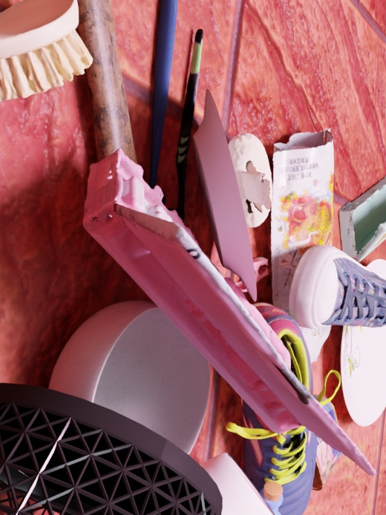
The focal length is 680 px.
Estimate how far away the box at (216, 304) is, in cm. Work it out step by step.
Opposite edges: (90, 166), (370, 475)
Actual size ≈ 27.8 cm
Apparent size = √((370 - 90)² + (475 - 166)²) = 417 px
Depth = focal length × actual size / apparent size = 680 × 27.8 / 417 = 45.3 cm
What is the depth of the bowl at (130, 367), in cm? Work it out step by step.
Opposite edges: (73, 334), (210, 399)
Actual size ≈ 10.9 cm
Apparent size = √((210 - 73)² + (399 - 334)²) = 152 px
Depth = focal length × actual size / apparent size = 680 × 10.9 / 152 = 48.8 cm
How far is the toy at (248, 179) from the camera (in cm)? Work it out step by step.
Opposite edges: (242, 133), (263, 222)
Actual size ≈ 8.4 cm
Apparent size = √((263 - 242)² + (222 - 133)²) = 91 px
Depth = focal length × actual size / apparent size = 680 × 8.4 / 91 = 62.8 cm
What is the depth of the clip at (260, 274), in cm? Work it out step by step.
Opposite edges: (237, 286), (268, 260)
Actual size ≈ 4.0 cm
Apparent size = √((268 - 237)² + (286 - 260)²) = 40 px
Depth = focal length × actual size / apparent size = 680 × 4.0 / 40 = 68.0 cm
